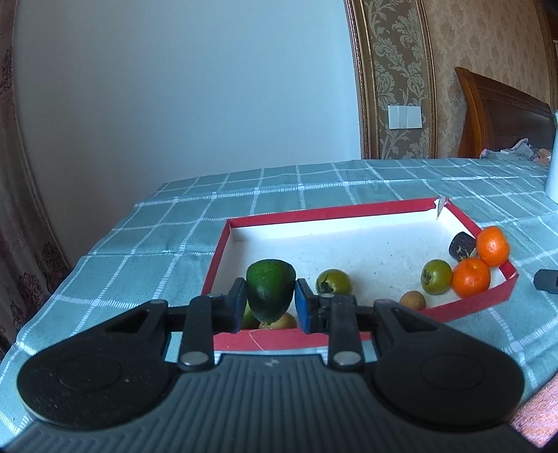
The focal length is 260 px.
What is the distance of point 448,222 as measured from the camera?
309 millimetres

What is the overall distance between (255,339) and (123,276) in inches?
8.98

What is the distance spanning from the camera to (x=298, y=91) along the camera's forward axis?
78.1cm

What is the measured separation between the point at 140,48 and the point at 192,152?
16.37 inches

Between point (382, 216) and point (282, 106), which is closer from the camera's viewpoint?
point (382, 216)

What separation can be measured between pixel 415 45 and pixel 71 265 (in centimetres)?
164.4

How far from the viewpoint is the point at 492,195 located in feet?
1.279

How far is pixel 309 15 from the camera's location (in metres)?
0.662

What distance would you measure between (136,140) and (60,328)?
690 mm

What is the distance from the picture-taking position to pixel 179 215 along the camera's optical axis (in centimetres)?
47.0

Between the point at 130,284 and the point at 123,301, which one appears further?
the point at 130,284

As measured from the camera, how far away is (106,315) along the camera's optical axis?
240 mm

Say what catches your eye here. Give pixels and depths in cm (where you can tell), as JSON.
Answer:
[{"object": "wooden headboard", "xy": [505, 118]}, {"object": "teal checked cloth", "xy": [157, 240], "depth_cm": 39.0}, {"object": "red box", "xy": [348, 212], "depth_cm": 34.0}, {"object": "dark green fruit", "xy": [270, 292], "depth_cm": 14.5}, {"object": "curtain", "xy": [21, 208]}]

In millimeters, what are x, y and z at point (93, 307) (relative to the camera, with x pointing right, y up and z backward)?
(-220, -107, -253)

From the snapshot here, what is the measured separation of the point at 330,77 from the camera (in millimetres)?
773

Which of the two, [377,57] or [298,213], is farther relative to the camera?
[377,57]

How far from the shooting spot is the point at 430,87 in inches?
31.56

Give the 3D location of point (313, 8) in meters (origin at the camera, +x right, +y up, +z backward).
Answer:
(0.142, 0.719, -0.651)
